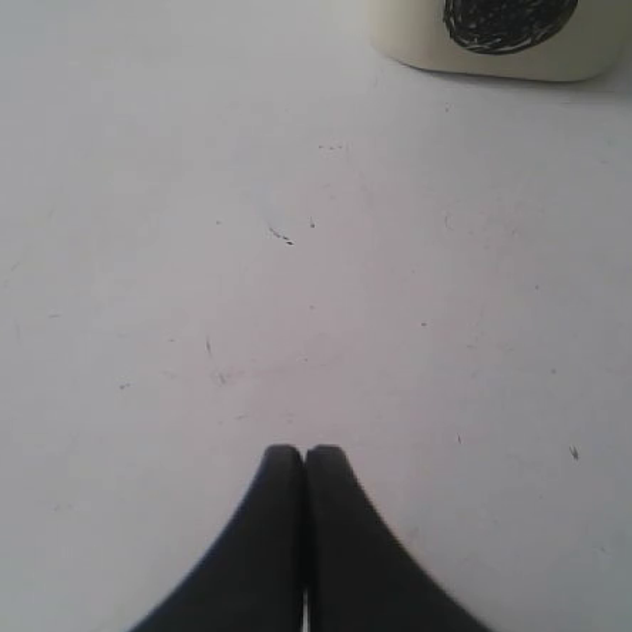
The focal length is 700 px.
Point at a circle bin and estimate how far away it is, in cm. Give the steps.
Pixel: (515, 39)
Edge pixels: (373, 40), (625, 40)
Apparent size = 625 − 373 = 252 px
True size ≈ 13.7 cm
Distance from the camera = focal length × true size ÷ apparent size = 700 × 13.7 ÷ 252 = 38.1 cm
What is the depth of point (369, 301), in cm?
29.0
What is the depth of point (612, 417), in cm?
25.9
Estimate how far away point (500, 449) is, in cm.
24.7
